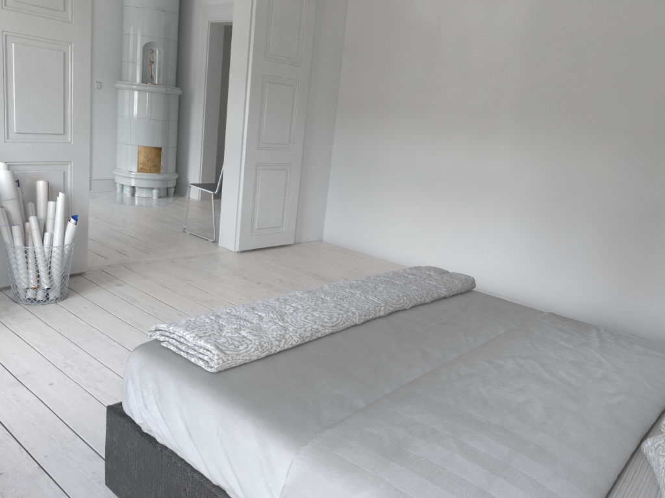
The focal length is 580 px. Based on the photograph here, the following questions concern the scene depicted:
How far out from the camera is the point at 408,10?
192 inches

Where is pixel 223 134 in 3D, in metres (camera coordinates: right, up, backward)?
(-1.58, 1.62, -8.31)

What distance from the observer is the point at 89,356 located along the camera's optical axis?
108 inches

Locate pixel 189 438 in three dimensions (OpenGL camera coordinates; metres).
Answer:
(-0.37, -0.49, -1.47)

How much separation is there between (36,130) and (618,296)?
155 inches

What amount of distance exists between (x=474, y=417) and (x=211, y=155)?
637 centimetres

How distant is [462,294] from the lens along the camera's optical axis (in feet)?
8.23

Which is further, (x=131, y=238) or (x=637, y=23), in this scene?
(x=131, y=238)

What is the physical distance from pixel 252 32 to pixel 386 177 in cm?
169

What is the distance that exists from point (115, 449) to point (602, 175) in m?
3.56

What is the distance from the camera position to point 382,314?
79.7 inches

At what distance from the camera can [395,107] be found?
5.05 meters

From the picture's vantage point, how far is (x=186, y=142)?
7299mm

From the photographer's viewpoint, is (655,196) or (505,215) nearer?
(655,196)

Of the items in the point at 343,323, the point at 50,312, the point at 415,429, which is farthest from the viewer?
the point at 50,312

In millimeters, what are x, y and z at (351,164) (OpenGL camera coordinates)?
(181, 783, -5449)

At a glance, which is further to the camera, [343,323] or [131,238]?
[131,238]

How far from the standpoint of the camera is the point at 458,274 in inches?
103

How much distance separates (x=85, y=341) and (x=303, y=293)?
4.70 feet

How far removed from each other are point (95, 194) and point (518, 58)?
16.4 ft

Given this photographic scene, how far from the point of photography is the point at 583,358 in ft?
5.65

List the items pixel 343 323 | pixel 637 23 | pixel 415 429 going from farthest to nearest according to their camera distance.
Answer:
pixel 637 23 > pixel 343 323 > pixel 415 429

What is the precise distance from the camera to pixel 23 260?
3.26 meters
